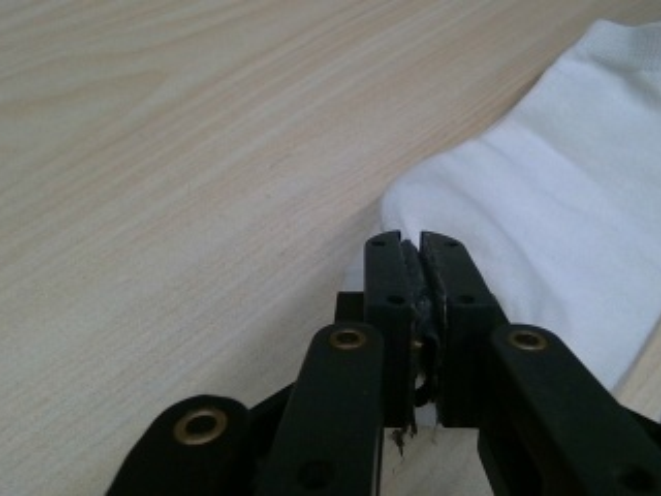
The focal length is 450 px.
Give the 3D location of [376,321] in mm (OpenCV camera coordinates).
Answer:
(8, 13, 78)

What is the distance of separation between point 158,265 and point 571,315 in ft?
0.395

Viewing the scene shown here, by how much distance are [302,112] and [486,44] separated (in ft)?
0.309

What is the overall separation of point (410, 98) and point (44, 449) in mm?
160

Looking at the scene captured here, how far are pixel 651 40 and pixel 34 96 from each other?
22.8 cm

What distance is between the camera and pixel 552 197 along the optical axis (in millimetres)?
152

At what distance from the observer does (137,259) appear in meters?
0.138

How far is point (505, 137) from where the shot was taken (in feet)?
0.538

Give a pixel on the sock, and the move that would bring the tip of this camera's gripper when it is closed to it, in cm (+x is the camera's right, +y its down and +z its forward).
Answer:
[606, 195], offset (7.9, -2.7, 4.0)

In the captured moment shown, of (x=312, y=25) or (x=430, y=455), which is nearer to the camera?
(x=430, y=455)

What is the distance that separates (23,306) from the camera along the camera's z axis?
0.129m

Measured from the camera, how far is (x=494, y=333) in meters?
0.070

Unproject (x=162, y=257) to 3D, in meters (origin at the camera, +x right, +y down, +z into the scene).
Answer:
(-0.050, 0.003, 0.138)

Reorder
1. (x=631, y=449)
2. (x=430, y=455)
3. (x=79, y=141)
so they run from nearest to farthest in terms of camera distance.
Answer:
(x=631, y=449) < (x=430, y=455) < (x=79, y=141)

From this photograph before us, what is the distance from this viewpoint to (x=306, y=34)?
7.52 inches

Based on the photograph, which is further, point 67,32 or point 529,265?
point 67,32

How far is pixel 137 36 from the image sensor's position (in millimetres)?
184

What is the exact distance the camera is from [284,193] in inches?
5.97
